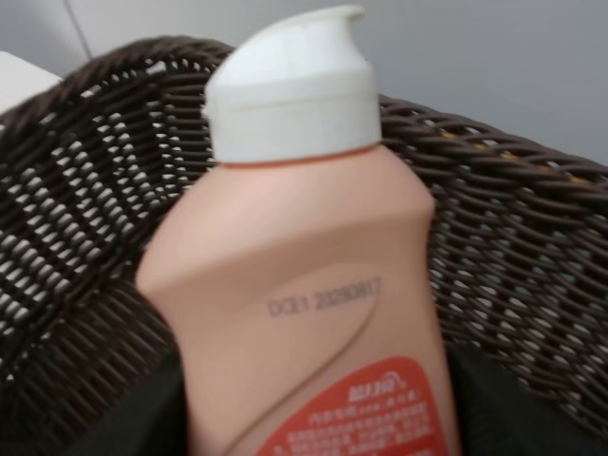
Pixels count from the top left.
pixel (159, 350) z-depth:
27 cm
sensor-to-pixel (550, 431) distance:
8 cm
spatial distance pixel (541, 428) to pixel (159, 350):
21 cm
pixel (469, 83) depth (from camera):
32 cm
far object pixel (505, 84) vs pixel (485, 427):
pixel (505, 84)
camera-nearest of pixel (464, 34) and pixel (541, 428):
pixel (541, 428)
dist pixel (505, 84) to pixel (469, 83):
2 cm
Distance (pixel (550, 431), pixel (485, 427)):
2 cm
